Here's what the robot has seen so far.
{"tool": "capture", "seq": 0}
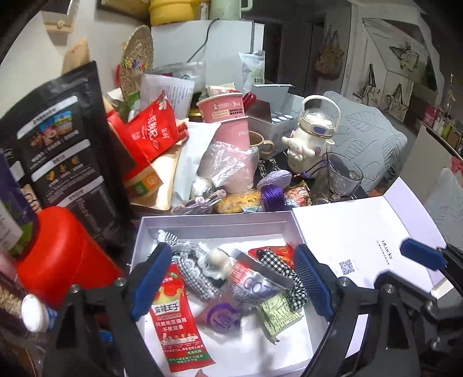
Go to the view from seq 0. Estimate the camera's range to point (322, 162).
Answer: 27.0cm
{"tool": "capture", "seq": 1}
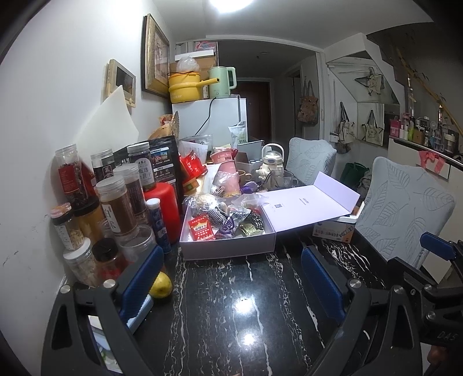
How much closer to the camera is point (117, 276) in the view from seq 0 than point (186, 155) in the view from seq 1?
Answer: 57.0cm
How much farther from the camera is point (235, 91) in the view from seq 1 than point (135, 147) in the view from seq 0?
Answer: 332.1cm
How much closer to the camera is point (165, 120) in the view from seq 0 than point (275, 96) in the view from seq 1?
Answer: 316.7cm
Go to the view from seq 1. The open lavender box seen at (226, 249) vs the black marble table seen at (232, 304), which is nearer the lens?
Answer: The black marble table
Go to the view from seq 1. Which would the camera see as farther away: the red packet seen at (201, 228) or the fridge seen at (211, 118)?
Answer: The fridge
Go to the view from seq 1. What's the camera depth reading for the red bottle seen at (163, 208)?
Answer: 41.9cm
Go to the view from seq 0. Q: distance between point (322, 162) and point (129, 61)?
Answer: 47.9cm
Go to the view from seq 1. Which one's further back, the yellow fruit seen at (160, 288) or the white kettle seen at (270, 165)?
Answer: The white kettle
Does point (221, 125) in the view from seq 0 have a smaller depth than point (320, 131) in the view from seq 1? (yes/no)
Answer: Yes
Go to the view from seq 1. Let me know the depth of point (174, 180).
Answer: 53.7cm
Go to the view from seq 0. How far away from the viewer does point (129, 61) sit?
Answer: 28.1cm
